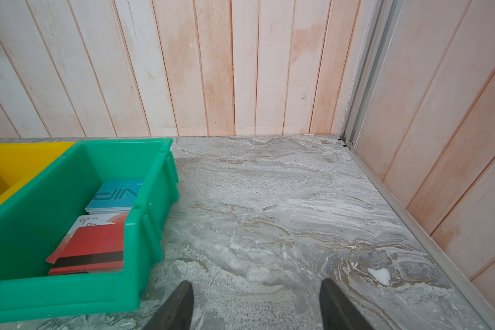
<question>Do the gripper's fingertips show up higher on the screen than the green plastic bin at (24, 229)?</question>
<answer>No.</answer>
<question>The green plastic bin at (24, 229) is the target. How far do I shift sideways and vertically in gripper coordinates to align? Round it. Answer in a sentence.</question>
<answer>The gripper should go 20 cm to the left and 3 cm down.</answer>
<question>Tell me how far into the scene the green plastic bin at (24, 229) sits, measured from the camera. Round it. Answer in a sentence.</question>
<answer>Measured from the camera, the green plastic bin is 18 cm away.</answer>
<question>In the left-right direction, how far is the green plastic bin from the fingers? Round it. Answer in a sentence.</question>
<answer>The off-center distance of the green plastic bin from the gripper centerline is 20 cm to the left.</answer>
